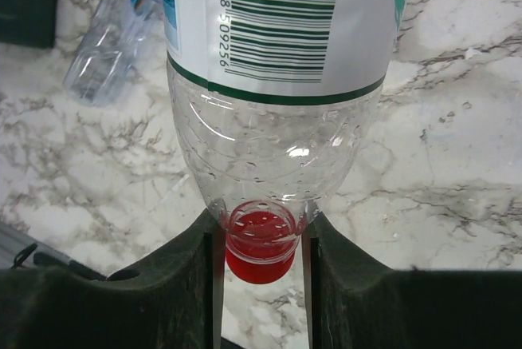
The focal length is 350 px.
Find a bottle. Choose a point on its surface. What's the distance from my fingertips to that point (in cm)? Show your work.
Where the fingertips would meet: pixel (264, 205), depth ~ 14.9 cm
Bottle: pixel (107, 50), depth ~ 38.6 cm
Forward = object depth - fingertip depth = 38.6 - 14.9 = 23.7 cm
Right of the fingertips ~ -18.8 cm
Down from the fingertips ~ -14.4 cm
Straight-line distance = sqrt(forward**2 + right**2 + down**2) = sqrt(23.7**2 + (-18.8)**2 + (-14.4)**2) = 33.5 cm
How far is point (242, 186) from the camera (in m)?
0.093
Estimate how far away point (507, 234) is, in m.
0.243
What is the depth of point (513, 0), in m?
0.231
